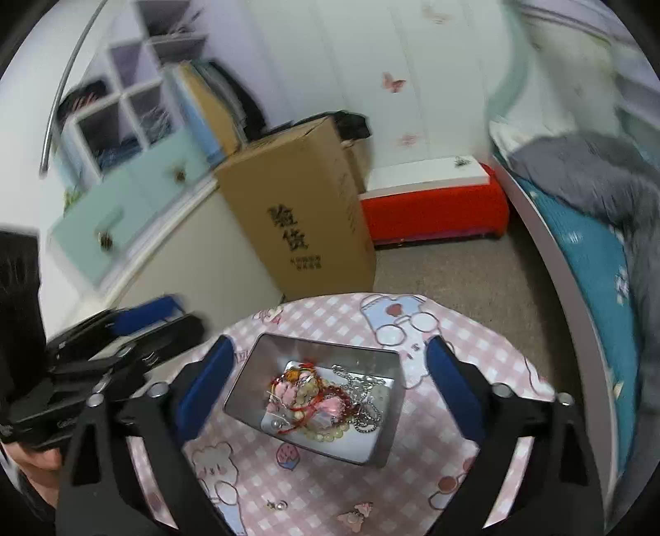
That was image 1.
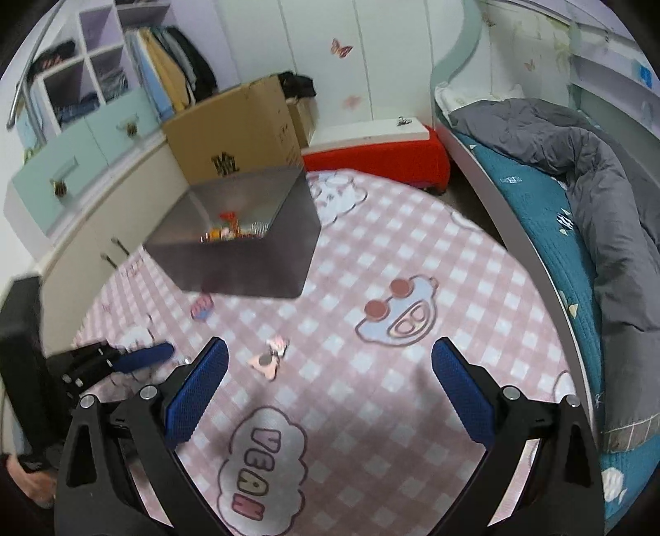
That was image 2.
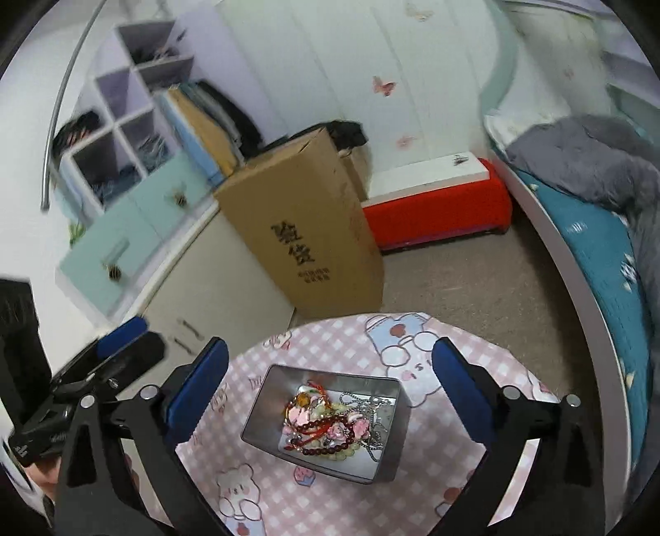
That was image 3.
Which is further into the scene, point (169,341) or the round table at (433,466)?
point (169,341)
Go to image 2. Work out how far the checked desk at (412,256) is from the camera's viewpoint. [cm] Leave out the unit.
20.1
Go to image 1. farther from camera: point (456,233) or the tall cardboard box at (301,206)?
point (456,233)
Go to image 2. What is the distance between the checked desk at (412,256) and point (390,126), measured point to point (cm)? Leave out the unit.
129.8
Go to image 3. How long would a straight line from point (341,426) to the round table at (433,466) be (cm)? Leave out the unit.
10.6
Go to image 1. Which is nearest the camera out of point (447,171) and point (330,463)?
point (330,463)
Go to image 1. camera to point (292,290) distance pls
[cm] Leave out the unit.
126.0
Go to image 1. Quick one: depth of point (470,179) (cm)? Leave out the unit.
103.8
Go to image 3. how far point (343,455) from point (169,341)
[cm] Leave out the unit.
70.1
